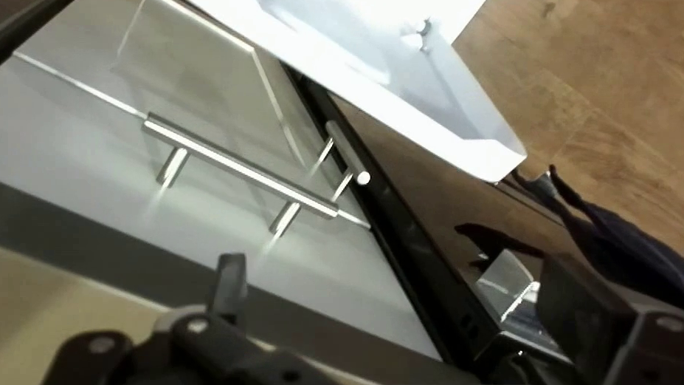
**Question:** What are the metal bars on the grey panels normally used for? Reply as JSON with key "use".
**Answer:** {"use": "pulling drawers or doors open"}

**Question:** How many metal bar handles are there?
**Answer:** Two handles

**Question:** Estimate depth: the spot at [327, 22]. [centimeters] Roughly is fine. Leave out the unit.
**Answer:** 39

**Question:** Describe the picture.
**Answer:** A tilted view shows grey cabinet fronts with shiny metal bar handles, a white object at the top, a brown wood-look surface and dark fabric at the right, and black gripper parts along the bottom.

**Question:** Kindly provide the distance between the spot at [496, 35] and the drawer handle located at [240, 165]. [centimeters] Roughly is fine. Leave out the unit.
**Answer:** 96

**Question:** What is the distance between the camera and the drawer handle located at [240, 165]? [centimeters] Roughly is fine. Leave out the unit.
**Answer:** 31

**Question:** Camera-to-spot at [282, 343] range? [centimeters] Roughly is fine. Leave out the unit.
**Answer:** 22

